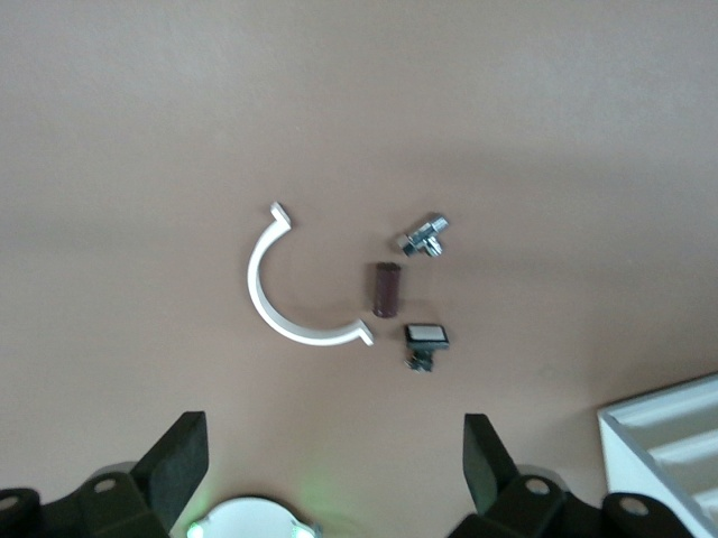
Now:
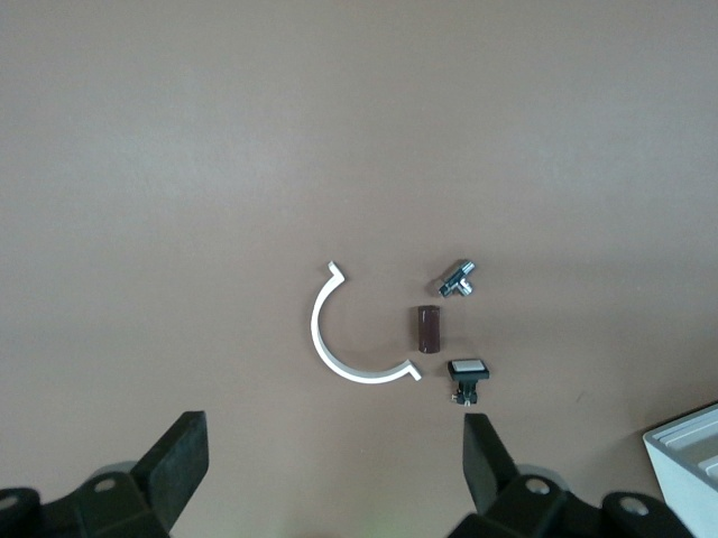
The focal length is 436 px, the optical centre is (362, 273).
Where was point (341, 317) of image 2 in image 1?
[286, 268]
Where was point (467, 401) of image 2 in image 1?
[420, 368]
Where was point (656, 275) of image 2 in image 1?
[651, 249]
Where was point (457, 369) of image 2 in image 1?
[414, 336]
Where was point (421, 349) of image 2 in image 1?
[375, 311]
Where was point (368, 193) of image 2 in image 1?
[326, 120]
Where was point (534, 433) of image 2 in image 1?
[488, 402]
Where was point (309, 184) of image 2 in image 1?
[250, 101]
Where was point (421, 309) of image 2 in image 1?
[379, 268]
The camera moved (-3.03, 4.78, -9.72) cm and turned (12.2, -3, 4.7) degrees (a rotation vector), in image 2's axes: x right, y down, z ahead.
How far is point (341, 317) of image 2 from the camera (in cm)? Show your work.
Match in image 1: (286, 268)
Lens distortion: small
Without the rotation = (286, 268) rotated by (-12.2, 3, -4.7) degrees = (312, 367)
Shift in y = 367 - 317 = 50 px
Pixels from centre = 367 - 273 = 94 px
Depth = (focal length × move down - pixels from centre × move ahead) / shift = (436 × 4.78 - 94 × (-9.72)) / 50 = (2084.08 - (-913.68)) / 50 = 2997.76 / 50 = 60.0 cm
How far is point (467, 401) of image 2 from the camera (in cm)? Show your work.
Match in image 1: (420, 368)
Lens distortion: small
Without the rotation = (420, 368) rotated by (-12.2, 3, -4.7) degrees = (461, 466)
Shift in y = 466 - 401 = 65 px
Pixels from centre = 466 - 273 = 193 px
Depth = (focal length × move down - pixels from centre × move ahead) / shift = (436 × 4.78 - 193 × (-9.72)) / 65 = (2084.08 - (-1875.96)) / 65 = 3960.04 / 65 = 60.9 cm
